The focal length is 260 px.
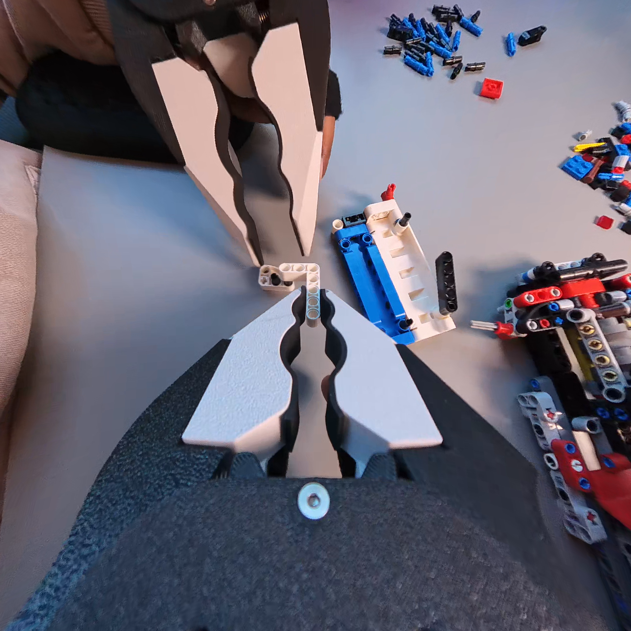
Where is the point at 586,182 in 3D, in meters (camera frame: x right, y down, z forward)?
(0.211, -0.103, 0.206)

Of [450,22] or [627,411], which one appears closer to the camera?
[627,411]

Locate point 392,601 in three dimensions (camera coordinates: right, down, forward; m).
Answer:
(0.011, 0.042, 0.039)

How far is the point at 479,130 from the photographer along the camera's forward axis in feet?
0.727

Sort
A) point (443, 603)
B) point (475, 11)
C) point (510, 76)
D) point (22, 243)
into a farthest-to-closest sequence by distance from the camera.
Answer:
point (475, 11) → point (510, 76) → point (22, 243) → point (443, 603)

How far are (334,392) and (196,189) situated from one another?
20.0 centimetres

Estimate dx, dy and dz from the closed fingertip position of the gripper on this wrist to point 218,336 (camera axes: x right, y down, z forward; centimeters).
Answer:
(-6.3, 2.8, 2.0)

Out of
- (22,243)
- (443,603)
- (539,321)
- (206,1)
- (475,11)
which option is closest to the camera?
(443,603)

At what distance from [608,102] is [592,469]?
30.3 centimetres

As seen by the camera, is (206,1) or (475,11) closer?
(206,1)

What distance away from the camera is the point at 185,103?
0.414 feet

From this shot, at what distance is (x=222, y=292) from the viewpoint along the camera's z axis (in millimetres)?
181

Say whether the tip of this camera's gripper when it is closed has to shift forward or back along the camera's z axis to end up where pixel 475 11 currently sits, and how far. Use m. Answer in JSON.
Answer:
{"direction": "forward", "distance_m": 0.111}

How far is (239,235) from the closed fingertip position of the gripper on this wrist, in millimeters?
55

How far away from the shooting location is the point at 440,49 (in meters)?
0.241

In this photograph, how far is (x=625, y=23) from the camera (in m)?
0.259

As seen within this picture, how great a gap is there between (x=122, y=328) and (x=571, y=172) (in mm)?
349

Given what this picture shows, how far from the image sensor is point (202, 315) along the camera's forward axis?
0.176m

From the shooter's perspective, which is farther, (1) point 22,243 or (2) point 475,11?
(2) point 475,11

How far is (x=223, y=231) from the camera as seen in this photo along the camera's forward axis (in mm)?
194

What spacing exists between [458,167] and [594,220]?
106 mm

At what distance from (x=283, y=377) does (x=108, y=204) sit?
21.5cm

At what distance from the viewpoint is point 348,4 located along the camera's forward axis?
0.870 feet

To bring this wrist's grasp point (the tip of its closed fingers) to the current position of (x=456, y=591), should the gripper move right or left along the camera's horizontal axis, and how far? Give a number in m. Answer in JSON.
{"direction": "right", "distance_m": 0.021}

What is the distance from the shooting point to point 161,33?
116 mm

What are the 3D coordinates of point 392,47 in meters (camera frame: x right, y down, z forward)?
(0.071, -0.245, 0.242)

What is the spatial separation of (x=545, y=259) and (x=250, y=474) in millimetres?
233
